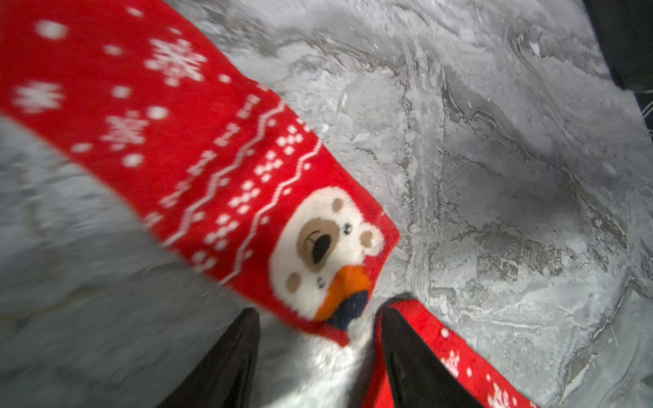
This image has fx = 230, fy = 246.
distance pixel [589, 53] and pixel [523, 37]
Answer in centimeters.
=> 17.9 cm.
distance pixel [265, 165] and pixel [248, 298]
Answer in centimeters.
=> 6.1 cm.
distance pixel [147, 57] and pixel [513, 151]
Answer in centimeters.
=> 28.5 cm.
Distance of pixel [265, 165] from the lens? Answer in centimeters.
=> 11.6 cm.
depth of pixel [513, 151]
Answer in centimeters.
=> 21.5 cm.
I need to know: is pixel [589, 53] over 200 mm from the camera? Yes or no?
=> Yes.
